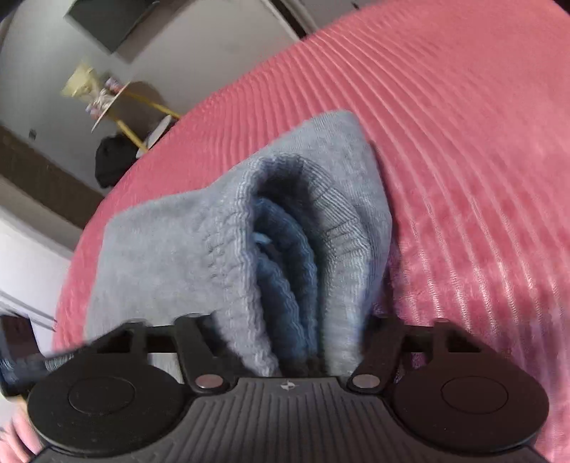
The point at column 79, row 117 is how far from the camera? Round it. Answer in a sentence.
The depth is 1.7 metres.
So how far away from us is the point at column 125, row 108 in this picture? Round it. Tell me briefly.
Around 1.7 metres.
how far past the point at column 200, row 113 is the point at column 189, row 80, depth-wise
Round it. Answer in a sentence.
My estimate is 1.1 metres.
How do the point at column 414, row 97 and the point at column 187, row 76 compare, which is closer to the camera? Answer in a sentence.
The point at column 414, row 97 is nearer the lens.
